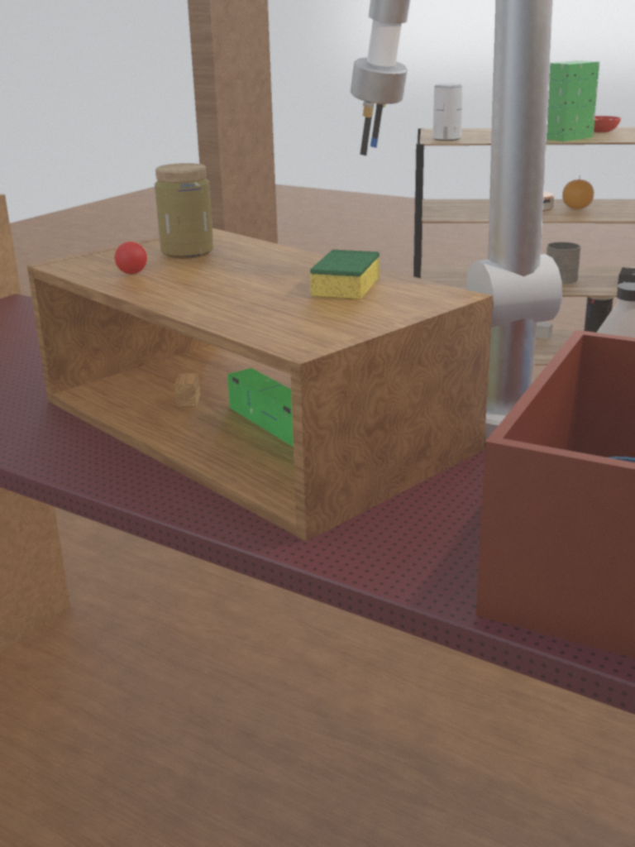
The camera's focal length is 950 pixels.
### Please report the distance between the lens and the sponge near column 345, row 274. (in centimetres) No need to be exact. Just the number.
104

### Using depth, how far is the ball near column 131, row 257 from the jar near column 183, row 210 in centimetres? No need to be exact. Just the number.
11

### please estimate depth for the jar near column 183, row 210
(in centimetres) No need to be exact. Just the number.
120

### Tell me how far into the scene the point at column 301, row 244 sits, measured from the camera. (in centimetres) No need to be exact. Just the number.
501

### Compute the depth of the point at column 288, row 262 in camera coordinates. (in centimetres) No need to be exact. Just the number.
121

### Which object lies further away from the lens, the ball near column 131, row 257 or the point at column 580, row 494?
ball near column 131, row 257

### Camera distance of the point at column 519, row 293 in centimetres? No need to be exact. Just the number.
107

